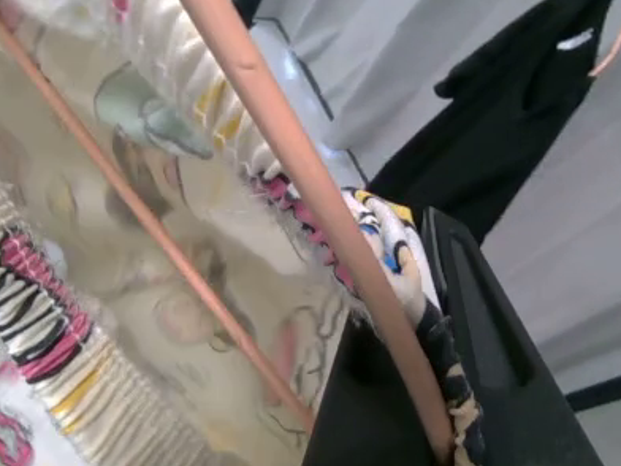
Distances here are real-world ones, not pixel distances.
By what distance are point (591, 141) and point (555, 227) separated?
0.215 metres

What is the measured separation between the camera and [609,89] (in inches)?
37.87

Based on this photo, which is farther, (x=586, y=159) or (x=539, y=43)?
(x=586, y=159)

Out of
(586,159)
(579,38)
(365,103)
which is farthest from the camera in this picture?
(365,103)

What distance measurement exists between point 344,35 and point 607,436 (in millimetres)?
1337

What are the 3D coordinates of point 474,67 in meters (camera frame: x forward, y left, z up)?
(0.627, -0.206, 0.209)

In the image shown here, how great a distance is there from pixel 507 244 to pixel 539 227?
0.101 metres

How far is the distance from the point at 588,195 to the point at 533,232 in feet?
0.575

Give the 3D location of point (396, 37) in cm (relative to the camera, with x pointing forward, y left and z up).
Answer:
(138.2, -23.6, 53.3)

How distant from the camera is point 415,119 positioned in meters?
1.444

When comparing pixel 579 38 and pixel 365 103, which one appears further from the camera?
pixel 365 103

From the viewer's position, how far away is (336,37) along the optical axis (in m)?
1.635

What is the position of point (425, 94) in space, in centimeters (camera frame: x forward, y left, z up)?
(139.7, -31.8, 38.4)

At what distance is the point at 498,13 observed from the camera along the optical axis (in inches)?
45.56

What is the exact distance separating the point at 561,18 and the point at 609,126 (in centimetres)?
63.3

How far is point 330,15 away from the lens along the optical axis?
1.637m

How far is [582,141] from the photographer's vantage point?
103.2 cm

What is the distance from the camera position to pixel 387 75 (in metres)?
1.464

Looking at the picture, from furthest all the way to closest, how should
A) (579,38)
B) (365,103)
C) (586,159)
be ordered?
(365,103), (586,159), (579,38)

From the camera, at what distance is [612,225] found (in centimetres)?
101.2

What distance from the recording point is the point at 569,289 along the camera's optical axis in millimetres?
1115

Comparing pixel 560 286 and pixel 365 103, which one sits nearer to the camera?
pixel 560 286

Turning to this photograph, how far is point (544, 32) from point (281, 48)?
140.0cm
